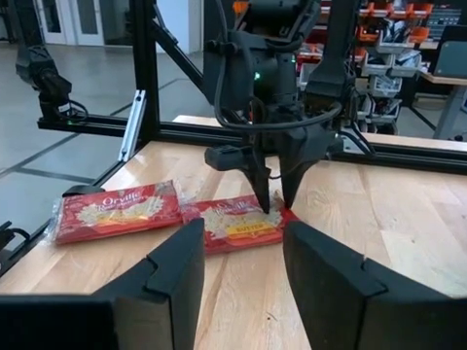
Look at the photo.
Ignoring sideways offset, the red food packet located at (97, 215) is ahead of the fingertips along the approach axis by 11 inches.
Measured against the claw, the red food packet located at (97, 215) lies left.
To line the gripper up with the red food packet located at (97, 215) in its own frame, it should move 6 inches left and 5 inches down.
